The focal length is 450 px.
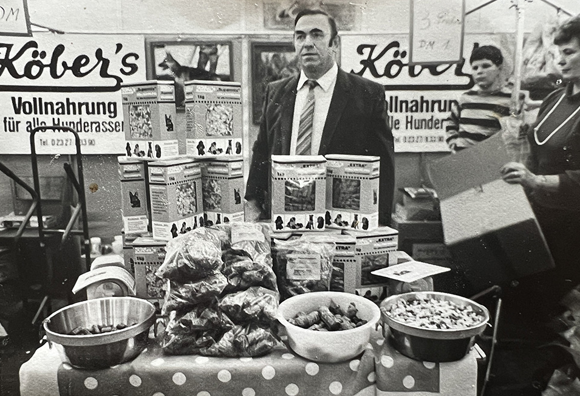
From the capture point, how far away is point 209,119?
74.7 inches

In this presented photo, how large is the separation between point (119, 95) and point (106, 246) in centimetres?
67

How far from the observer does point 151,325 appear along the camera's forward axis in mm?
1800

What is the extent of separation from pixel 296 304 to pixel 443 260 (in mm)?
739

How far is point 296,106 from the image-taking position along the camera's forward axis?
2.01 metres

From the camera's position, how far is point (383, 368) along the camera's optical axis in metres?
1.71

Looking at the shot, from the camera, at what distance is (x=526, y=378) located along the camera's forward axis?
6.79 feet

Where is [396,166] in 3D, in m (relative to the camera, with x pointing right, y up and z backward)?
(0.48, 0.14, -2.04)

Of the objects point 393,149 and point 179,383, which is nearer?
point 179,383

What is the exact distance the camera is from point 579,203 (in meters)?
2.05

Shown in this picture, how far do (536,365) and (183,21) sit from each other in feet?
7.15

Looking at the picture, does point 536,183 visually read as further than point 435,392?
Yes

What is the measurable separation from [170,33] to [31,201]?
946mm

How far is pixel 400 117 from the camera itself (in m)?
2.00

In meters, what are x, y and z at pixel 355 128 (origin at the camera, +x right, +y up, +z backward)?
(0.29, 0.31, -2.02)

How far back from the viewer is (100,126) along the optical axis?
1.95 metres

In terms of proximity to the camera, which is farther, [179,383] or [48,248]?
[48,248]

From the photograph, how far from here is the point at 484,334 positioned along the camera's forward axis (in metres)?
2.09

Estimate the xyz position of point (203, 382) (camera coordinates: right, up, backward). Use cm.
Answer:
(-32, -69, -168)

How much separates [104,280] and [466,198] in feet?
5.33

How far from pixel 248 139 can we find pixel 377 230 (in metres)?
0.70
